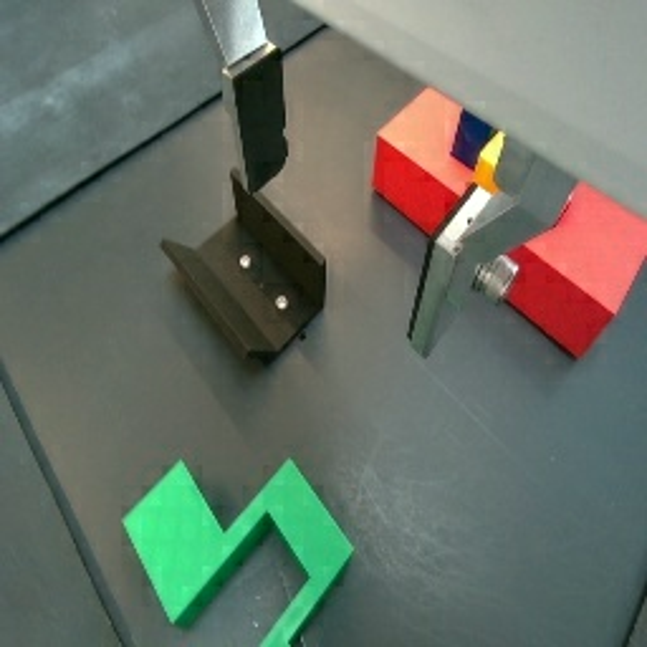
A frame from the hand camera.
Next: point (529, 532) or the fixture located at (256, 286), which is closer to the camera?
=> point (529, 532)
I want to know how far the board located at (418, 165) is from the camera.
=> 14.3 inches
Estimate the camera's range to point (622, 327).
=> 13.8 inches
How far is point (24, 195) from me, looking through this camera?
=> 15.5 inches
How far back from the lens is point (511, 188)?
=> 3.8 inches
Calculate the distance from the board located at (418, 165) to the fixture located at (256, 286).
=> 6.7 inches
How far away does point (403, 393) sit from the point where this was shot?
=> 12.7 inches
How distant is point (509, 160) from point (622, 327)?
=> 13.6 inches
